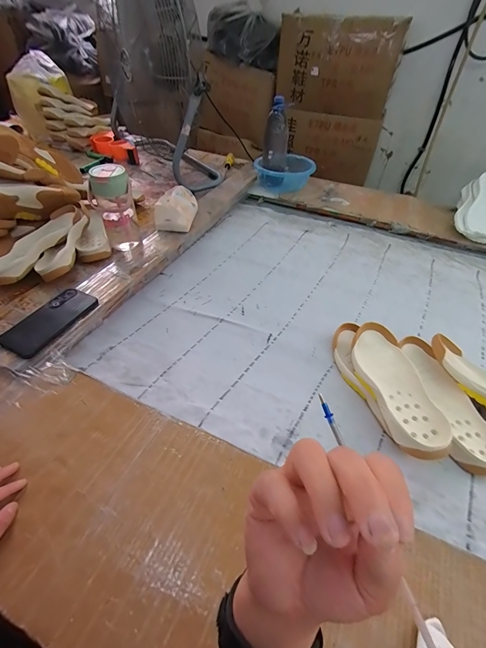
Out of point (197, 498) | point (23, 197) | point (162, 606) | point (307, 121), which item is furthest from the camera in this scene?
point (307, 121)

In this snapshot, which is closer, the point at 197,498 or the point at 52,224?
the point at 197,498

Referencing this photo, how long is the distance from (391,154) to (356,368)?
83.63 inches

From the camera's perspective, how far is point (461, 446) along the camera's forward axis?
0.473 metres

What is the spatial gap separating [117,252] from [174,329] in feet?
0.932

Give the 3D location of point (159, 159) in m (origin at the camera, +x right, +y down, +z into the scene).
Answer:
(-0.344, -0.679, 1.255)

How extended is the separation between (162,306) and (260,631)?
0.601 metres

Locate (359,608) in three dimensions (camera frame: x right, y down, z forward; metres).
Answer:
(0.056, 0.135, 0.145)

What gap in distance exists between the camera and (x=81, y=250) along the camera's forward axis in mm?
718

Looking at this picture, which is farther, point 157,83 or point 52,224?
point 157,83

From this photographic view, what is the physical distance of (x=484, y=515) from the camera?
1.387ft

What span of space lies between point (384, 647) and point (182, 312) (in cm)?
59.5

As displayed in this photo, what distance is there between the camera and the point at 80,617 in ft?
1.027

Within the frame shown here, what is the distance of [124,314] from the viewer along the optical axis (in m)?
0.690

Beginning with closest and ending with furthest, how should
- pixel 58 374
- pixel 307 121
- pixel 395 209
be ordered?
1. pixel 58 374
2. pixel 395 209
3. pixel 307 121

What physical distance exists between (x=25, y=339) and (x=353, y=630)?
24.12 inches

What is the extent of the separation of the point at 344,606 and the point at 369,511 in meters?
0.074

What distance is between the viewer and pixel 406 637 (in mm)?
309

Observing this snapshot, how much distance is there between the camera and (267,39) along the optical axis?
5.759 feet

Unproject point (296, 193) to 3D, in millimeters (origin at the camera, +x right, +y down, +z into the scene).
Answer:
(194, -477, 1110)

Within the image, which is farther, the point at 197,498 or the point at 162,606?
the point at 197,498

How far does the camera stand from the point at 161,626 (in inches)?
12.25

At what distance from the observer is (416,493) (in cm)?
44.1
